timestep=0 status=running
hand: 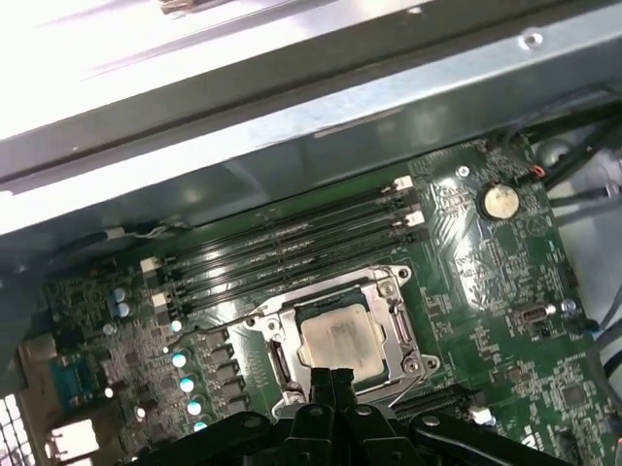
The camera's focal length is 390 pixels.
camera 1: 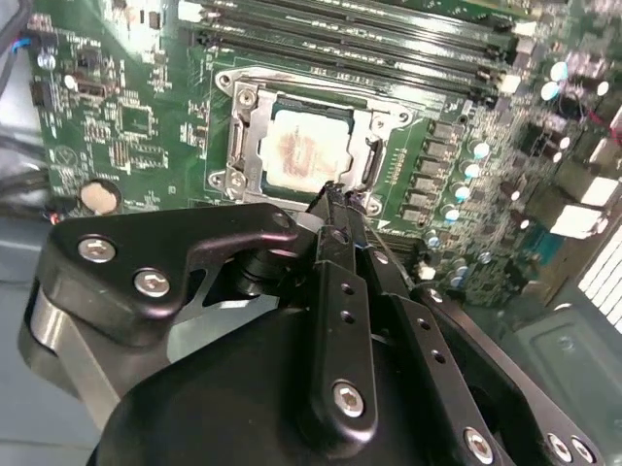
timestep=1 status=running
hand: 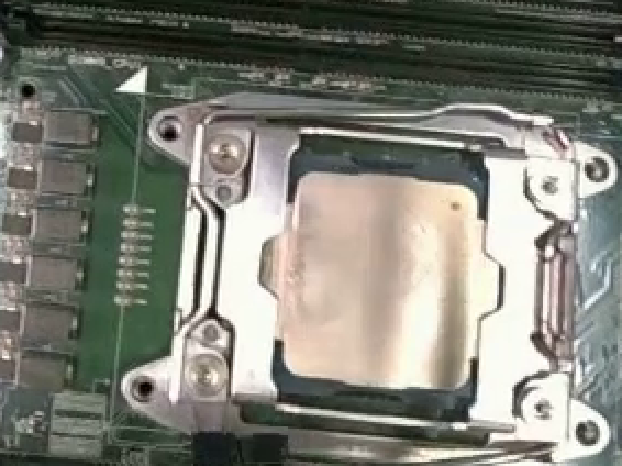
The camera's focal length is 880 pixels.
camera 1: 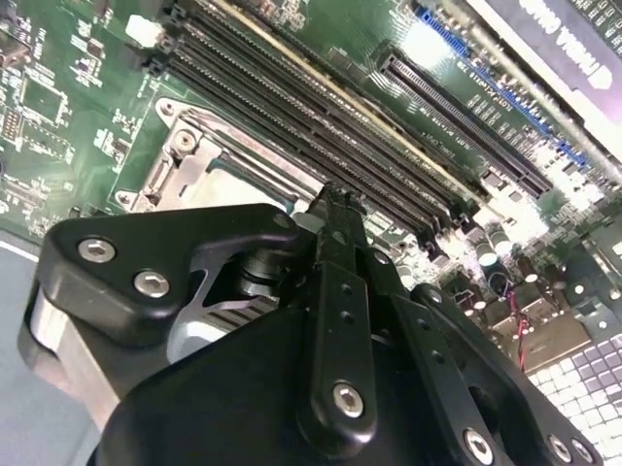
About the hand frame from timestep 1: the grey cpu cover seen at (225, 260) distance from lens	184 millimeters
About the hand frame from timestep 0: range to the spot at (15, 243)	144 millimeters
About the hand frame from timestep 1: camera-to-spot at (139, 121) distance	187 millimeters
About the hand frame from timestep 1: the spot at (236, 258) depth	184 millimeters
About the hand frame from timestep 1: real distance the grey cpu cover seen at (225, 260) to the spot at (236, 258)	2 millimeters
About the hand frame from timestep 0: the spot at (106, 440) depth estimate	209 millimeters
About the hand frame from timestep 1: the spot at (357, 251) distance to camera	186 millimeters
